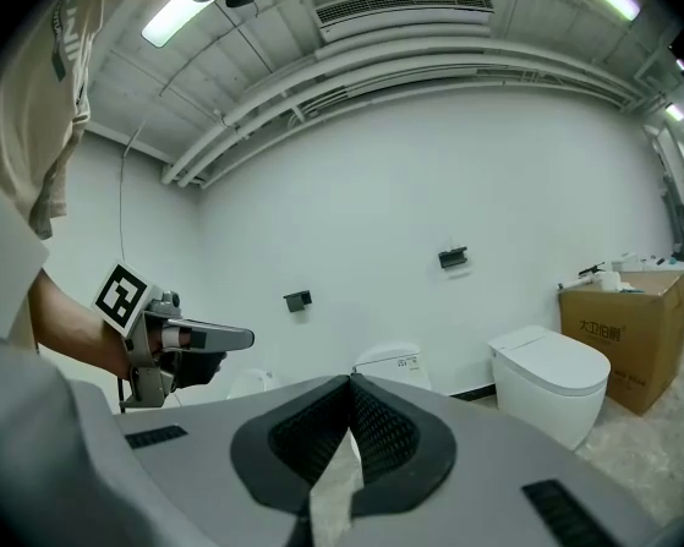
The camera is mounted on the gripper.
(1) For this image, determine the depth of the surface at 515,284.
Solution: It's about 96.5 centimeters away.
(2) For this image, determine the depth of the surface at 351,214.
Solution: It's about 131.5 centimeters away.
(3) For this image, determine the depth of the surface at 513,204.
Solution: It's about 98.1 centimeters away.
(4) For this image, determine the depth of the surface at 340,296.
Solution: It's about 131.7 centimeters away.
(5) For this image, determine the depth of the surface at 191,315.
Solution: It's about 145.8 centimeters away.
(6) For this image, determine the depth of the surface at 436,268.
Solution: It's about 113.7 centimeters away.
